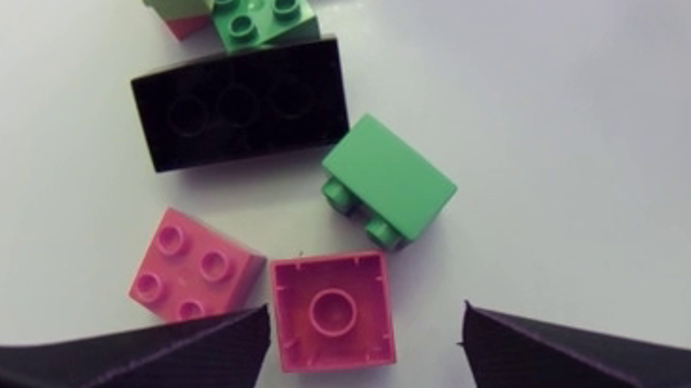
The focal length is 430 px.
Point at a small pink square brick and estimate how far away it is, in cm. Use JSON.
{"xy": [332, 307], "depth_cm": 11.6}
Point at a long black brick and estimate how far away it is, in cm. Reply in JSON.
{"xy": [241, 101], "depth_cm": 12.0}
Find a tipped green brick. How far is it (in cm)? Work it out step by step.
Pixel: (387, 180)
Edge pixels: (335, 146), (428, 224)
Size in pixels = √((428 − 335)² + (224 − 146)²) = 121 px
Actual size ≈ 3.1 cm
Depth = focal length × actual size / size in pixels = 430 × 3.1 / 121 = 11.0 cm
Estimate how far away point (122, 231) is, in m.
0.139
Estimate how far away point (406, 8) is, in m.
0.152
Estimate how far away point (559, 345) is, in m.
0.073
